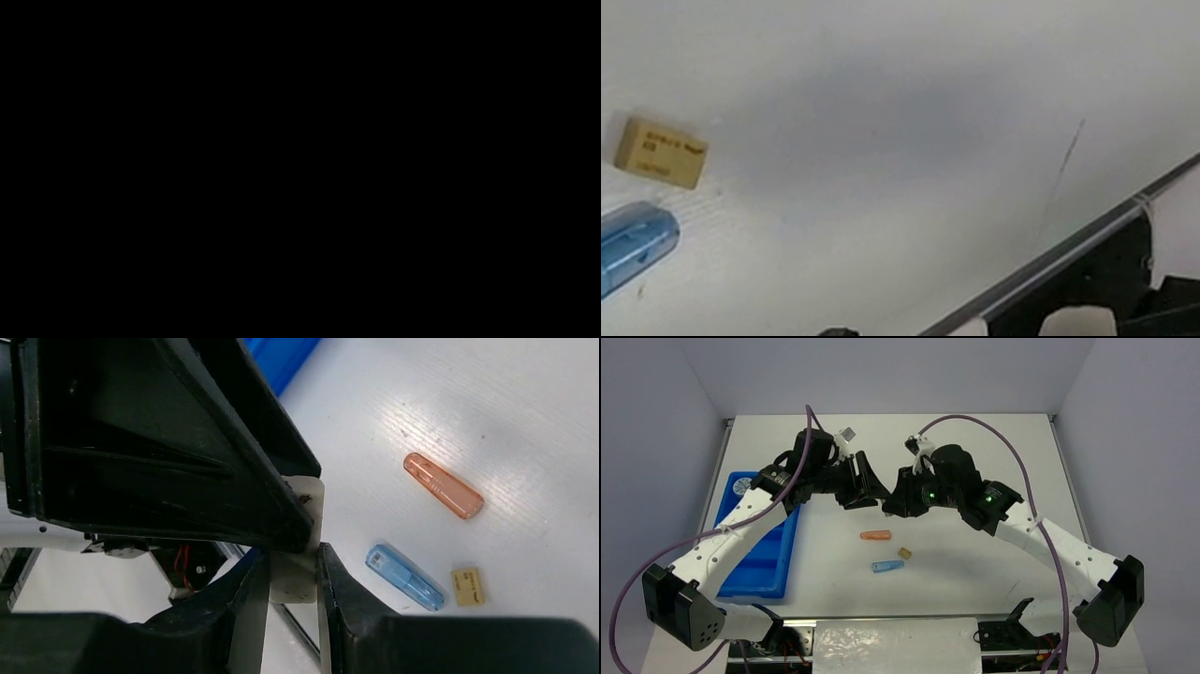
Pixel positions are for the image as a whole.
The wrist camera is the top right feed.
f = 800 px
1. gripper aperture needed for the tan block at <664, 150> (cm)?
~2.3 centimetres
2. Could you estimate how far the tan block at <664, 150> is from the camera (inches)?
~13.0 inches
